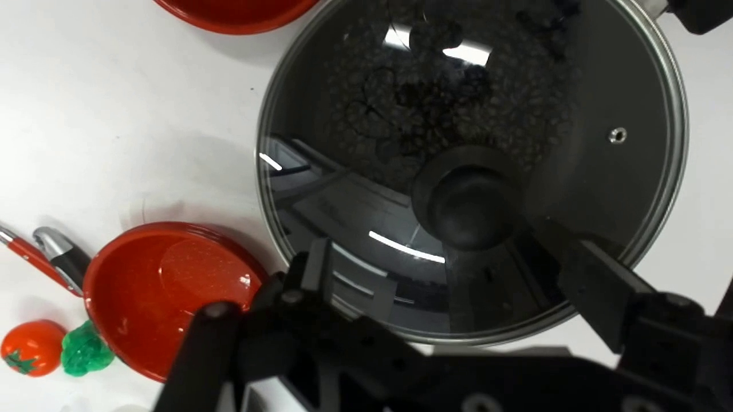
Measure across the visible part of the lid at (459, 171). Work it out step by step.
Physical span ~ 24.6 cm
Endpoints: (258, 171), (681, 171)
Apparent span = 681 - 258 = 423 px
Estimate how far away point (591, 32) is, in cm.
24.5
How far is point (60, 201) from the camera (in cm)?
39.7
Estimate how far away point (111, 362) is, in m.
0.472
